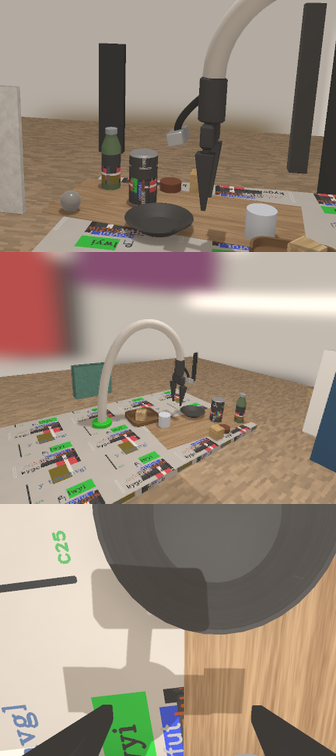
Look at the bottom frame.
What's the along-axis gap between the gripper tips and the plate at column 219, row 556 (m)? I'd say 0.070 m.
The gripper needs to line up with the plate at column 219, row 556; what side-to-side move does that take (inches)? It comes to 0.9 in to the right.
